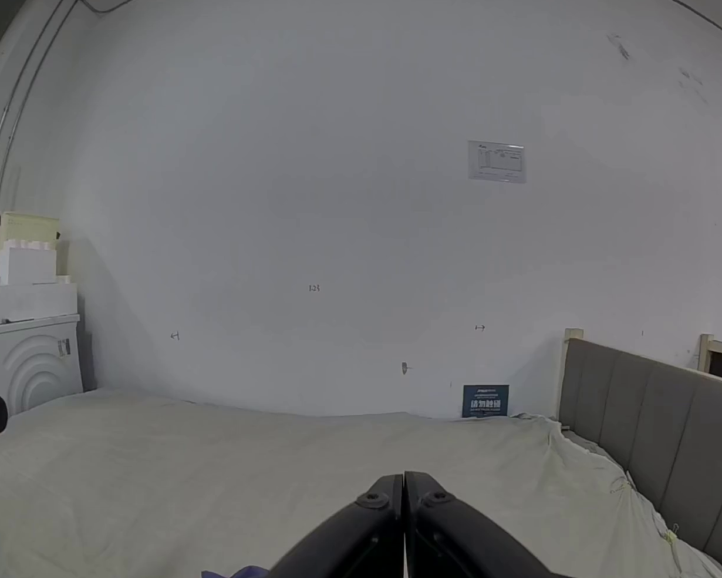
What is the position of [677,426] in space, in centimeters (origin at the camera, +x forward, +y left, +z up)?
(40.2, -60.4, -25.0)

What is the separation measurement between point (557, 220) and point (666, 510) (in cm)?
105.7

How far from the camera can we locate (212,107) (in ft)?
4.377

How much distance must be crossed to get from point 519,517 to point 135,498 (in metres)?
0.811

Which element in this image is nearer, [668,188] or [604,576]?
[604,576]

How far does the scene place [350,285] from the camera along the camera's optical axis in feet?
4.015

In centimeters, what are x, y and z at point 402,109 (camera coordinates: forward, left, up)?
(121.5, -14.4, 71.9)

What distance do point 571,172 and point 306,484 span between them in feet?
4.631

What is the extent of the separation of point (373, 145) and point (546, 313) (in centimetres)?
92.2

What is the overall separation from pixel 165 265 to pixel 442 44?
5.005 ft

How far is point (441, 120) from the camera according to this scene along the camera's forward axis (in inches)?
46.96

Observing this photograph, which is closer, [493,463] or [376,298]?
[493,463]

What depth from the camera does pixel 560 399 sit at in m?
0.985

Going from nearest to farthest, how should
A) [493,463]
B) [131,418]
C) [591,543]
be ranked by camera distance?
[591,543]
[493,463]
[131,418]

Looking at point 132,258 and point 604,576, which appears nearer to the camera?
point 604,576

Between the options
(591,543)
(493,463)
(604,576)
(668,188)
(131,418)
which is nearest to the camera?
(604,576)

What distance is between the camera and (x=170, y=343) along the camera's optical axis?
1.325m

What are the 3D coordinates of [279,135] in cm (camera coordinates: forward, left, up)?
(128.1, 34.6, 63.0)

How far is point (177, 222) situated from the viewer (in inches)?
52.68

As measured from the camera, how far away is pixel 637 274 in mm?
1065

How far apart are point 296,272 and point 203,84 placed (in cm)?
108.7

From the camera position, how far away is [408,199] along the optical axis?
120.4 cm

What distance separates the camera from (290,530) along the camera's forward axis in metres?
0.502
